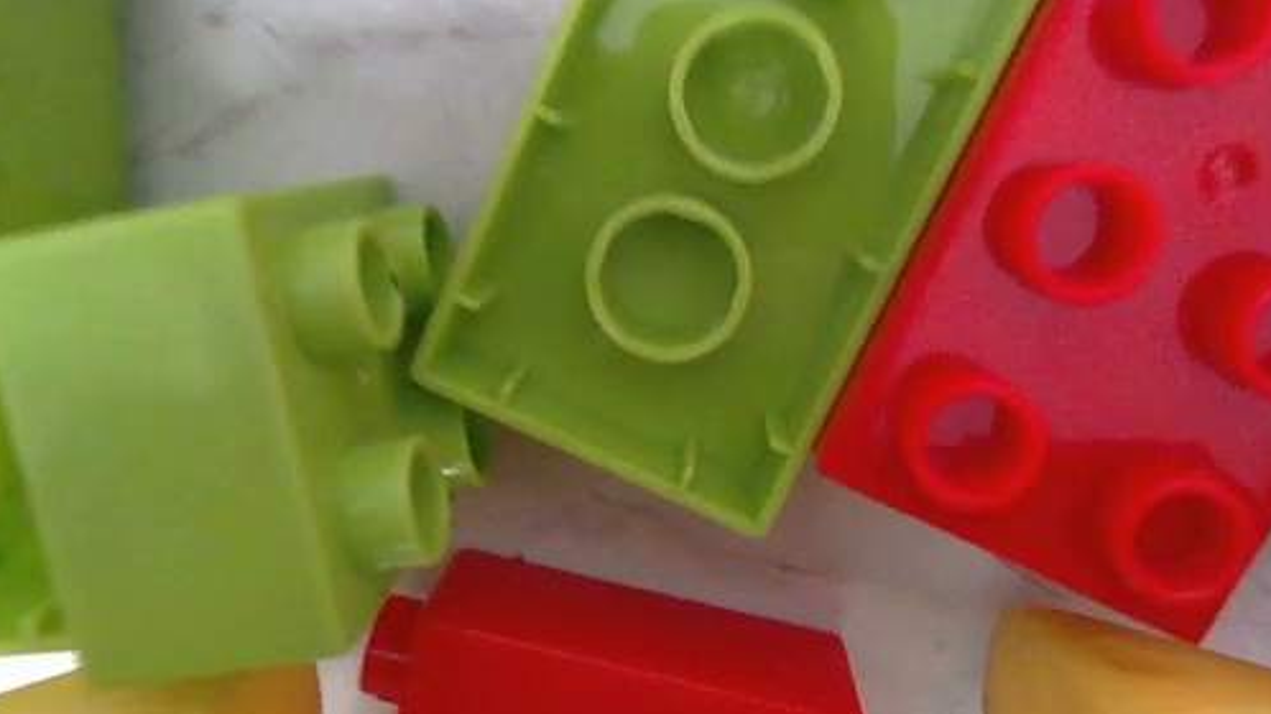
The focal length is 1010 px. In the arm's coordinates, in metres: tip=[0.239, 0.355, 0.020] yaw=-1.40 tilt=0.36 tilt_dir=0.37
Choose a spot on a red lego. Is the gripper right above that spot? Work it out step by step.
Red lego: pixel (1200, 200)
Spot straight below the gripper: (647, 664)
Gap right in the image ≈ 0.041 m
Gap up in the image ≈ 0.044 m
Image right, in the arm's axes = (cos(yaw), sin(yaw)) = (cos(-1.40), sin(-1.40)) = (0.170, -0.985)
Image up, in the arm's axes = (-sin(yaw), cos(yaw)) = (0.985, 0.170)
Move = gap right * image right + gap up * image up = 0.041 * (0.170, -0.985) + 0.044 * (0.985, 0.170) = (0.050, -0.033) m
Target = tip + move = (0.239, 0.355) + (0.050, -0.033) = (0.289, 0.322) m
Distance to move = sqrt(0.050^2 + (-0.033)^2) = 0.060 m
Lined up (within 0.02 m)? 0.060 >= 0.02, so no
